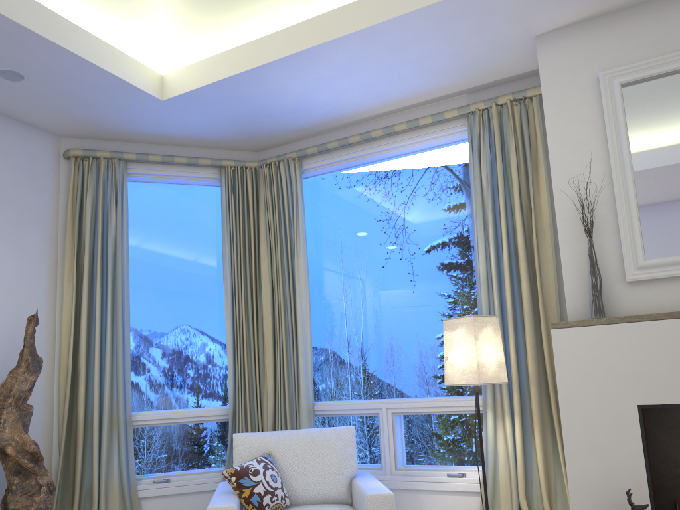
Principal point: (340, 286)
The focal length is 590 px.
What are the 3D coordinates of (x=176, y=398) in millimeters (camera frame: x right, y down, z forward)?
(-1004, 691, 3620)

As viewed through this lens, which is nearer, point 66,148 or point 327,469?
point 327,469

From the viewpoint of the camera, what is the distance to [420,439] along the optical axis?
3.23 meters

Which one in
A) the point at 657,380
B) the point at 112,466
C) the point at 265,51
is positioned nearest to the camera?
the point at 657,380

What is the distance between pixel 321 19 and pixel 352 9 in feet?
0.53

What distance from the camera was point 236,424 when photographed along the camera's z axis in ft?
11.7

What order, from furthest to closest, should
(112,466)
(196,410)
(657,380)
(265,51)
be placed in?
(196,410), (112,466), (265,51), (657,380)

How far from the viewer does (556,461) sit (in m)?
2.83

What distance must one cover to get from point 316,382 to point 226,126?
166 centimetres

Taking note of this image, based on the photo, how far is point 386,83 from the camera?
3.15 metres

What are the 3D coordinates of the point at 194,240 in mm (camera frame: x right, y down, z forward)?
(-947, -298, 3820)

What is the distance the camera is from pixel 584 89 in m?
2.65

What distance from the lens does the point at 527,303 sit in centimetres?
293

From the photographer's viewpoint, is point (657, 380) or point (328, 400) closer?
point (657, 380)

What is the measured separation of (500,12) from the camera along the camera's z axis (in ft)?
8.49

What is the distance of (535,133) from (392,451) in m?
1.89

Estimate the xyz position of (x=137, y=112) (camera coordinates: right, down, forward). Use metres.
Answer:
(-1.15, -0.99, 3.33)

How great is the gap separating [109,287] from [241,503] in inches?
61.3

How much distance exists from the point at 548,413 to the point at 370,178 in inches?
67.7

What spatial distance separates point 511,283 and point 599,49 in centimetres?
115

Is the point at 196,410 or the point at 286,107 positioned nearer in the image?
the point at 286,107

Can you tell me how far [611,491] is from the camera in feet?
7.62

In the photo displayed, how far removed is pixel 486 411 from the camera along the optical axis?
9.81ft
